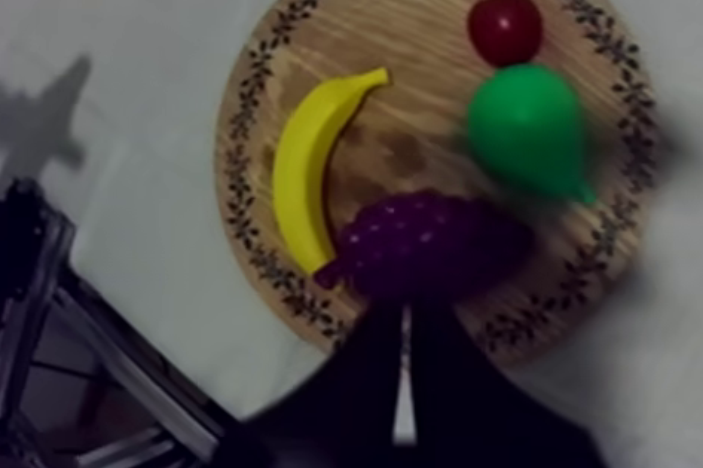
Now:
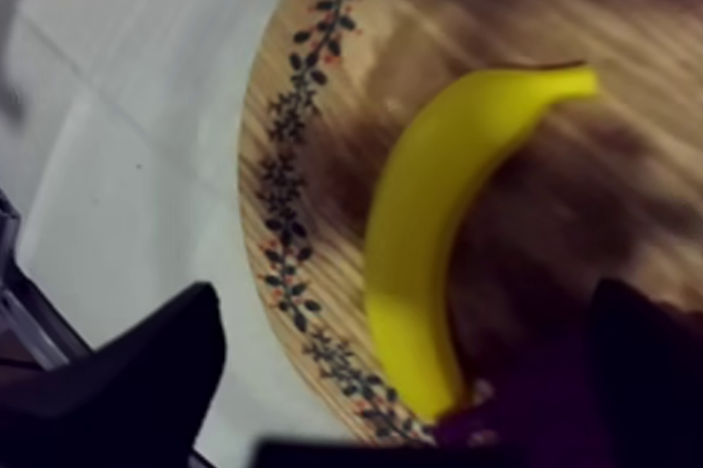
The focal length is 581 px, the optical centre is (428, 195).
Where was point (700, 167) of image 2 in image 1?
[456, 109]
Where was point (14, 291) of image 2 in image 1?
[67, 290]
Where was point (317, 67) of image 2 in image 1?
[253, 97]
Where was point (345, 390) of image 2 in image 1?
[274, 284]
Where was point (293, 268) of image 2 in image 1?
[243, 210]
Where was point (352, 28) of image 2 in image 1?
[270, 74]
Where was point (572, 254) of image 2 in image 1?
[394, 175]
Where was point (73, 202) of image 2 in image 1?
[114, 208]
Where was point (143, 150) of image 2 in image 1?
[160, 165]
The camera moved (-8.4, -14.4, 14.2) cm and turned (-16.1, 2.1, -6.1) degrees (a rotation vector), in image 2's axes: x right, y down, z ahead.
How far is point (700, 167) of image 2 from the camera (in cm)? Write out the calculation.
In image 1: (456, 109)
Lens distortion: too large to triangulate
Estimated depth ≈ 20.2 cm
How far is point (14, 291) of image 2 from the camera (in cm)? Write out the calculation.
In image 1: (67, 290)
Lens distortion: too large to triangulate
Estimated depth ≈ 30.9 cm
